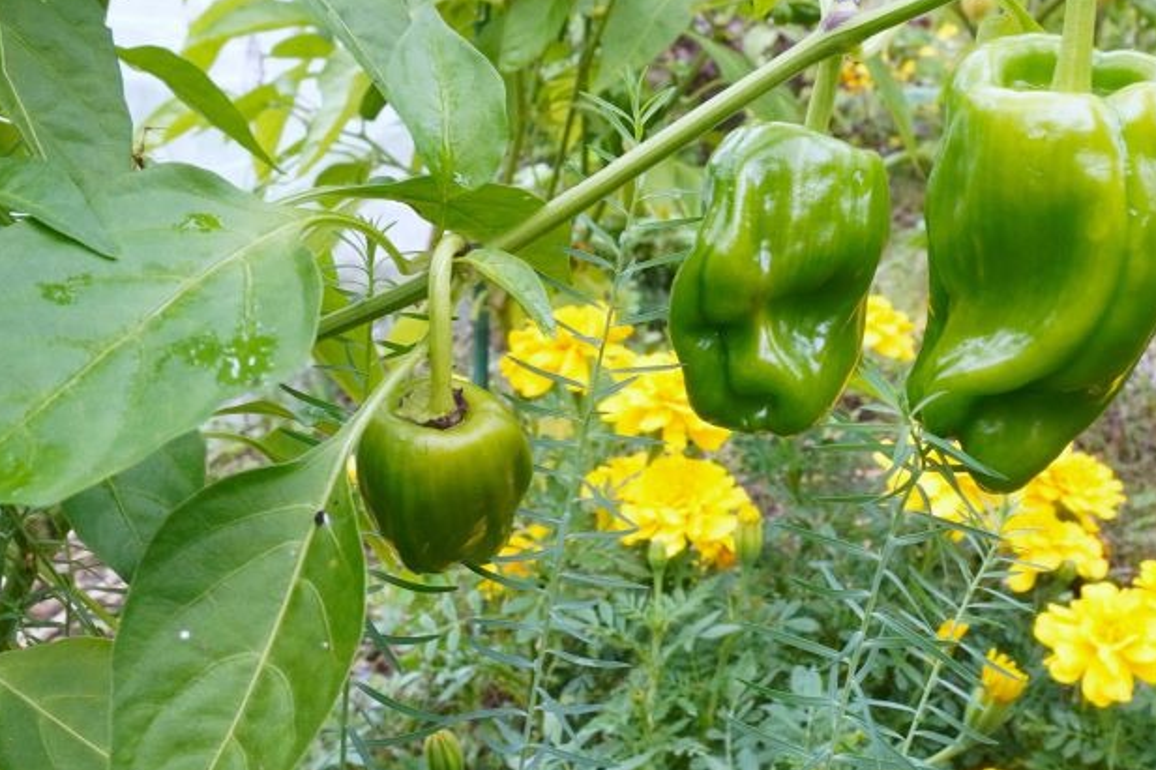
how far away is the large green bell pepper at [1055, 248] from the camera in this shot 0.323 meters or so.
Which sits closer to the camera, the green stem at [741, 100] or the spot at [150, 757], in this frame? the spot at [150, 757]
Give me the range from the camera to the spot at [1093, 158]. It's about 0.318 meters away.
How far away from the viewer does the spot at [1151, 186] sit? The camera is 0.325 meters from the spot at [1151, 186].
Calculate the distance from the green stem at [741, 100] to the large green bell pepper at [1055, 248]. 0.070 meters
